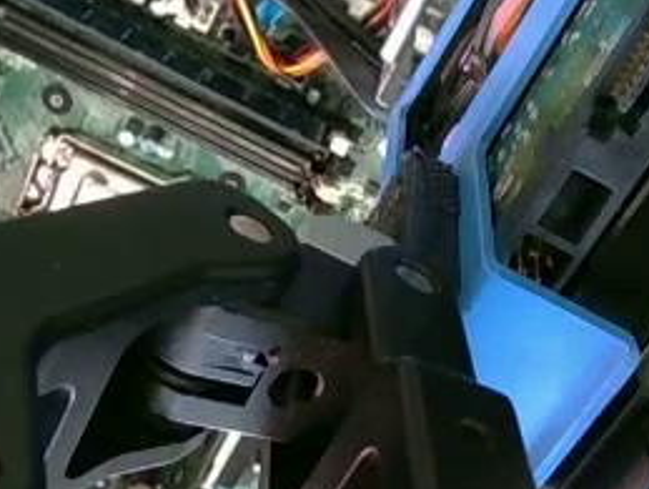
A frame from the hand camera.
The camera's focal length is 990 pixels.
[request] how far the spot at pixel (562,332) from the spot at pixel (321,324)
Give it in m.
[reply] 0.04 metres
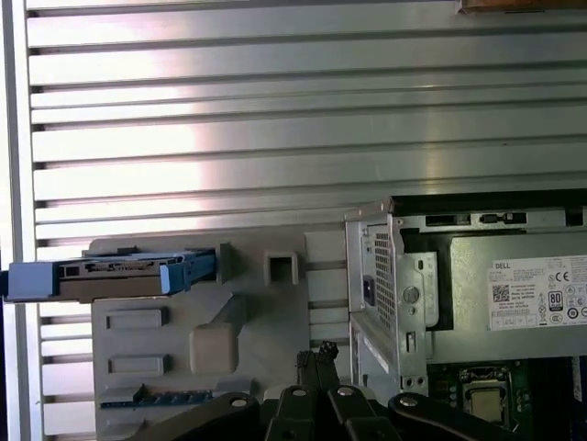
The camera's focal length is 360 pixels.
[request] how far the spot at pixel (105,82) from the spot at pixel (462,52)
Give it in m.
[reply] 0.38 metres
